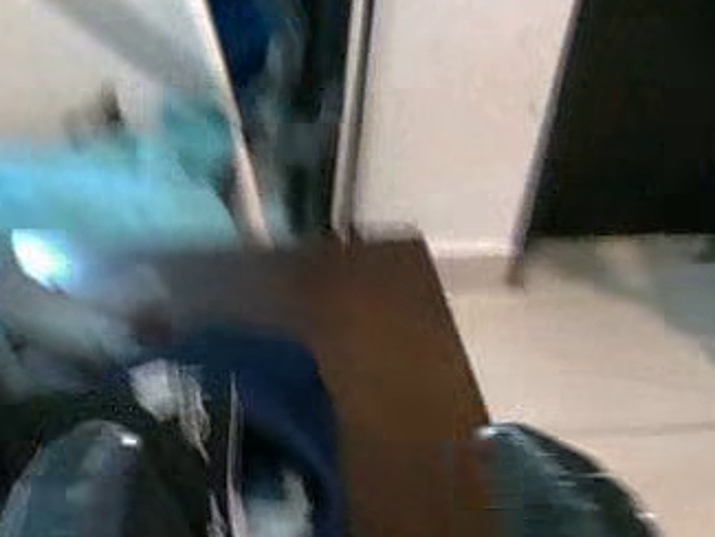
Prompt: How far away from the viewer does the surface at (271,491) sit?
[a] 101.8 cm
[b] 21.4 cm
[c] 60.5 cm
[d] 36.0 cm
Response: [d] 36.0 cm

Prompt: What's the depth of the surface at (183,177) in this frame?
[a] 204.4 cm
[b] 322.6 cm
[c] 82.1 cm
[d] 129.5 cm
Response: [c] 82.1 cm

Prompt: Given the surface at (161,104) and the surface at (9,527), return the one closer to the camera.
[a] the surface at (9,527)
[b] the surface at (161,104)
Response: [a] the surface at (9,527)

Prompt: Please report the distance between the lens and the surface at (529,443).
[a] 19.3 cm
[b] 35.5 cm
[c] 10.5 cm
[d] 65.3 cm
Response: [c] 10.5 cm

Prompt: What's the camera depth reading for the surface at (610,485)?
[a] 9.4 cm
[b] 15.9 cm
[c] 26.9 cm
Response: [a] 9.4 cm

